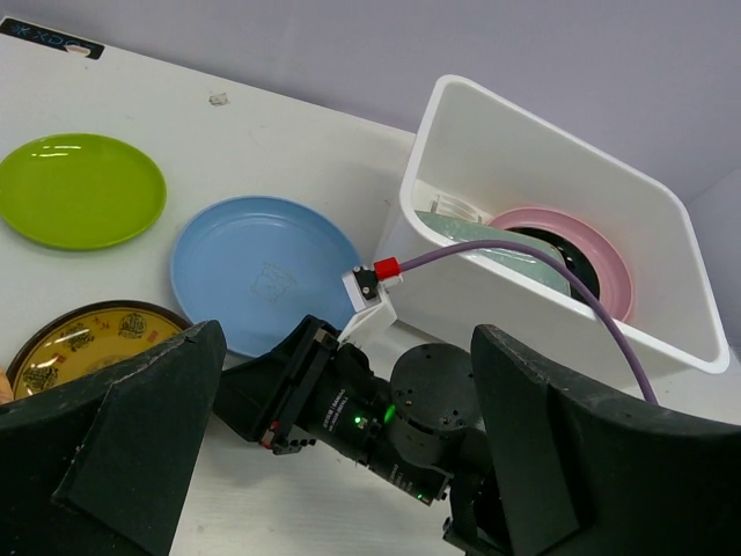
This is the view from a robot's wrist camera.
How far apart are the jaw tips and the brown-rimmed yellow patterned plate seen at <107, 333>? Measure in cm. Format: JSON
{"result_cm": 32.9}

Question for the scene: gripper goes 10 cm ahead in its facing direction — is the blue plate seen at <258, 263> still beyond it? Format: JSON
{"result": true}

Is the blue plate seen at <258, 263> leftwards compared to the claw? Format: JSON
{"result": true}

